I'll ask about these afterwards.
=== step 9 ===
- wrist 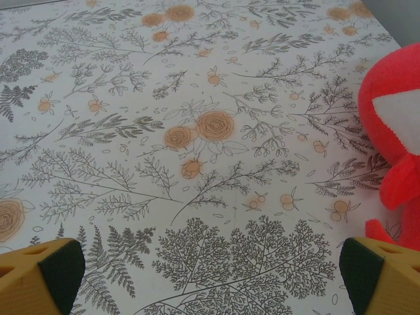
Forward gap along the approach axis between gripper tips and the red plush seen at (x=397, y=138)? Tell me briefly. 118 millimeters ahead.
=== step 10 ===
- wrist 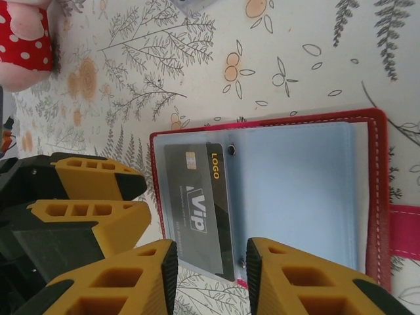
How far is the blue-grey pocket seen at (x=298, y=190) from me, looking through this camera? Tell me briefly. 128 millimeters from the camera.
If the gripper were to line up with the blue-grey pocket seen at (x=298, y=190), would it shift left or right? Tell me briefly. right
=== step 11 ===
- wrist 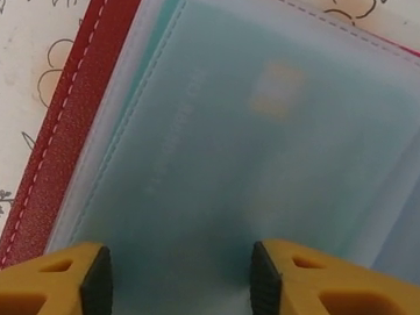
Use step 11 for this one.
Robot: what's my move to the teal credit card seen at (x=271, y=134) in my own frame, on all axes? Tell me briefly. 18 millimeters right, 25 millimeters up and 9 millimeters forward, gripper frame.
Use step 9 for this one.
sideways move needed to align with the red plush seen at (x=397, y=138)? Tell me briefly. For the red plush seen at (x=397, y=138): 145 millimeters right.
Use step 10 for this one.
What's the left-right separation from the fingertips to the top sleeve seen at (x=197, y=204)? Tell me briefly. It comes to 9 millimeters left.
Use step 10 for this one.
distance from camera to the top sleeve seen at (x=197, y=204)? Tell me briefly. Somewhere near 168 millimeters.
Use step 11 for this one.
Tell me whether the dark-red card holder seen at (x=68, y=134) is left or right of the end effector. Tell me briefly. Left, that's it.
